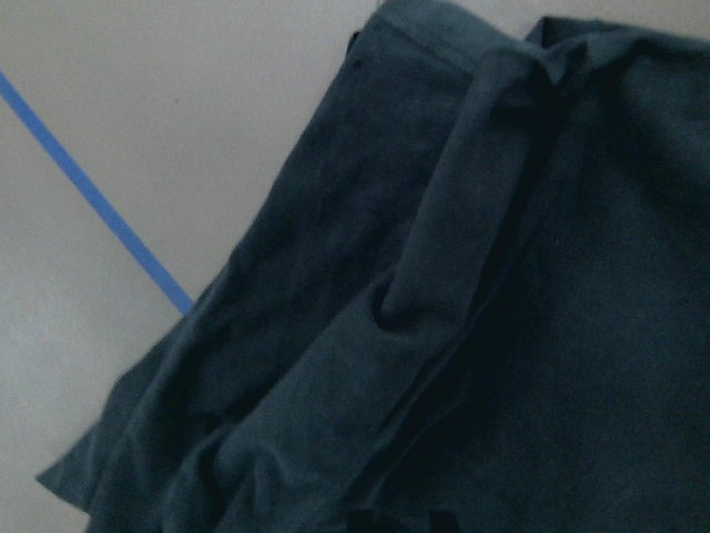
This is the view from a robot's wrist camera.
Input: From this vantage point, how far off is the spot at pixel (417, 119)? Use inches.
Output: 8.9 in
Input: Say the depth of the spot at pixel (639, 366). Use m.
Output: 0.211 m
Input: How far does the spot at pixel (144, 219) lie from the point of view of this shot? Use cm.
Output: 27.2 cm
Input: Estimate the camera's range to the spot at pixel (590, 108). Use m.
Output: 0.207 m
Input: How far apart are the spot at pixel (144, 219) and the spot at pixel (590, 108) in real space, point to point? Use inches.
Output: 8.7 in
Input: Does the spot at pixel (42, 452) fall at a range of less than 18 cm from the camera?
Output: Nope
